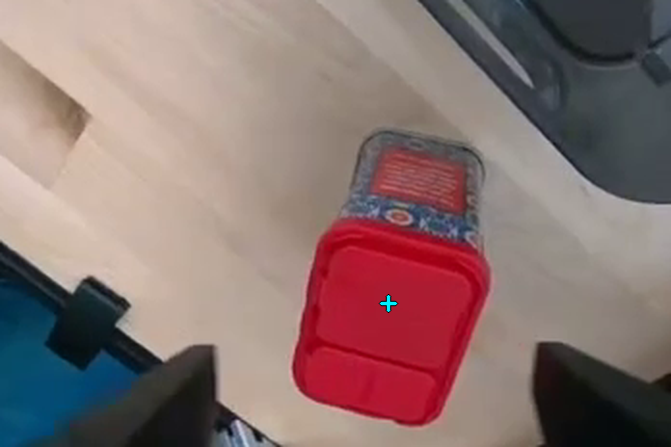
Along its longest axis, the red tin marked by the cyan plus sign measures 99 mm.
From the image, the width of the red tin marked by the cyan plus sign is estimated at 47 mm.
